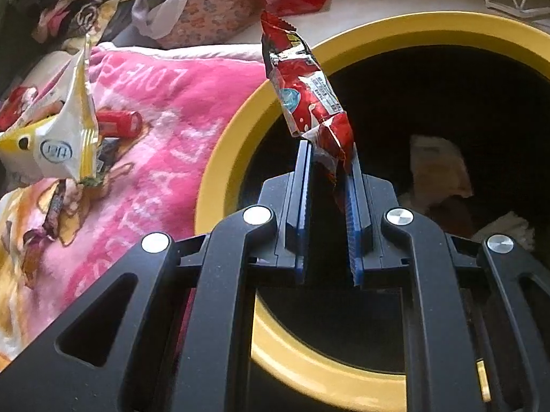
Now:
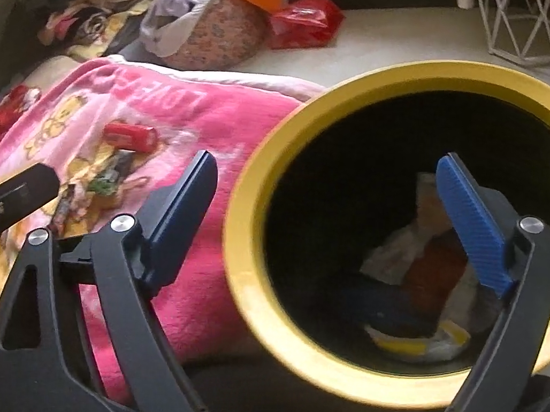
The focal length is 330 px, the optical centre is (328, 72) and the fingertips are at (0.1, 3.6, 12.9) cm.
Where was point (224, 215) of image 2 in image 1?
[197, 196]
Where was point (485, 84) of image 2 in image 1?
[475, 35]
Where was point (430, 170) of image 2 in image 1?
[424, 133]
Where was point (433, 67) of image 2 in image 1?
[417, 20]
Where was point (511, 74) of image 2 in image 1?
[504, 23]
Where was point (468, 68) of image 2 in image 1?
[456, 18]
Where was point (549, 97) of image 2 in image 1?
[548, 47]
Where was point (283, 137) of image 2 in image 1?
[257, 107]
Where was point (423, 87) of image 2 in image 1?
[408, 42]
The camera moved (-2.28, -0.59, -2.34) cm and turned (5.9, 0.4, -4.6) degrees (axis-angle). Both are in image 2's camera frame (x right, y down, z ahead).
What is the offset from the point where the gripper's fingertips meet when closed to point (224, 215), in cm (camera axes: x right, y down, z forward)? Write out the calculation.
In image 1: (197, 196)
Lens distortion: too large to triangulate
Estimated depth ≈ 25.8 cm
Right of the camera ≈ -9.0 cm
Down from the camera ≈ 12.6 cm
From the fingertips = (right, down, depth) - fingertips = (-9.0, 12.6, 25.8) - (0.1, 3.6, 12.9) = (-9.1, 9.0, 12.9) cm
Between the fingers? no
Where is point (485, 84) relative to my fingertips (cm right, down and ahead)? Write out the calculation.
In image 1: (475, 35)
Lens distortion: too large to triangulate
Estimated depth ≈ 26.0 cm
Right of the camera ≈ 13.5 cm
Down from the camera ≈ 1.0 cm
From the fingertips = (right, down, depth) - fingertips = (13.5, 1.0, 26.0) - (0.1, 3.6, 12.9) = (13.4, -2.6, 13.1) cm
Between the fingers? no
